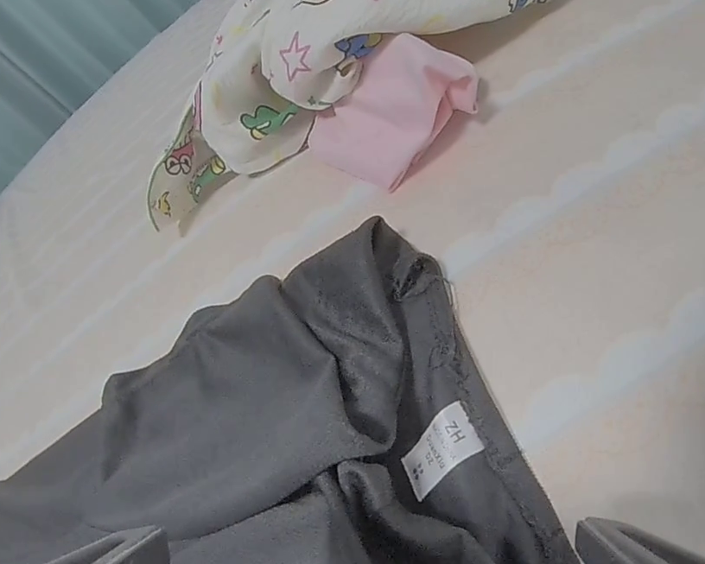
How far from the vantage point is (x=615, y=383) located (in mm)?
131

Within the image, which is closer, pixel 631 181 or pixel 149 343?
pixel 631 181

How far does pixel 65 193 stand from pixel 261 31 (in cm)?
56.0

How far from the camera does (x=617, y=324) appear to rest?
14.1cm

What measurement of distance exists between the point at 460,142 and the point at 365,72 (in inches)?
2.68

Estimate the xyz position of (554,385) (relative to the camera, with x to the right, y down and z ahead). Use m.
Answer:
(0.069, 0.035, 0.142)

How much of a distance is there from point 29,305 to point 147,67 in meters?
0.603

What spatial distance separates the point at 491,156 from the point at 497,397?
0.121 meters

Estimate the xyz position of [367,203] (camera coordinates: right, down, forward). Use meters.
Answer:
(0.008, -0.042, 0.239)

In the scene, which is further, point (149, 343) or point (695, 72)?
point (149, 343)

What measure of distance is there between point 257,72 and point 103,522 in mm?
273

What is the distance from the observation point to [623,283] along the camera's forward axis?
0.481 ft

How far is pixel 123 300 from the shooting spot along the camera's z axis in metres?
0.329

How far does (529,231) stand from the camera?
179 millimetres

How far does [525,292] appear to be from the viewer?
166 mm

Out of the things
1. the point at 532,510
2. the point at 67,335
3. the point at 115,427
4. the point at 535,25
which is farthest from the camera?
the point at 67,335

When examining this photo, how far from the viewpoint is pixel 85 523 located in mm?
207

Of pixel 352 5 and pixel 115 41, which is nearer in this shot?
pixel 352 5

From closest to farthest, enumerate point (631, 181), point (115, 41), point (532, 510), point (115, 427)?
point (532, 510), point (631, 181), point (115, 427), point (115, 41)

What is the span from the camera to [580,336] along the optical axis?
0.146 metres

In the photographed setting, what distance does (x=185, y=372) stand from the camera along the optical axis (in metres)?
0.222

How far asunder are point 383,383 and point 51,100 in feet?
5.706

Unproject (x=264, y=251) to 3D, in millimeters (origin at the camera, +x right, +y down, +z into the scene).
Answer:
(-52, -18, 263)
